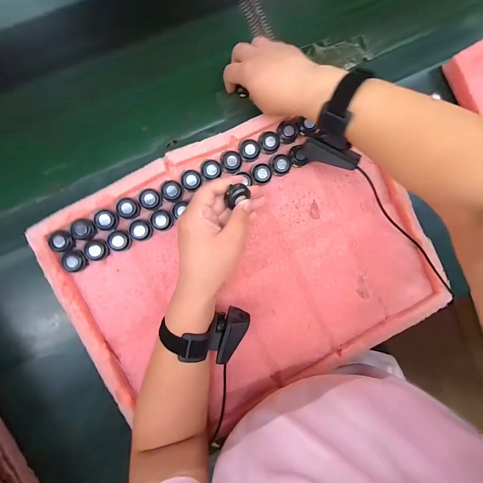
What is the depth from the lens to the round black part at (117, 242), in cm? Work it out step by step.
Edge pixels: (107, 241), (131, 241)
Physical span across the line of sight ≈ 3.2 cm
Span in the image = 131 − 107 = 24 px
Focal length ≈ 260 px
Distance from the camera = focal length × physical span / span in the image = 260 × 3.2 / 24 = 34.7 cm
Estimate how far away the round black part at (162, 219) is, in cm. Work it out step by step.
Edge pixels: (150, 220), (172, 220)
Physical span across the line of sight ≈ 3.0 cm
Span in the image = 172 − 150 = 22 px
Distance from the camera = focal length × physical span / span in the image = 260 × 3.0 / 22 = 35.5 cm
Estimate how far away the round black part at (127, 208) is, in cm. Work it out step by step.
Edge pixels: (115, 208), (139, 208)
Physical span across the line of sight ≈ 3.2 cm
Span in the image = 139 − 115 = 24 px
Distance from the camera = focal length × physical span / span in the image = 260 × 3.2 / 24 = 34.7 cm
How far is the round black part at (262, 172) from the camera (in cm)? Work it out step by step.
Edge pixels: (261, 163), (261, 185)
Physical span across the line of sight ≈ 3.0 cm
Span in the image = 185 − 163 = 22 px
Distance from the camera = focal length × physical span / span in the image = 260 × 3.0 / 22 = 35.5 cm
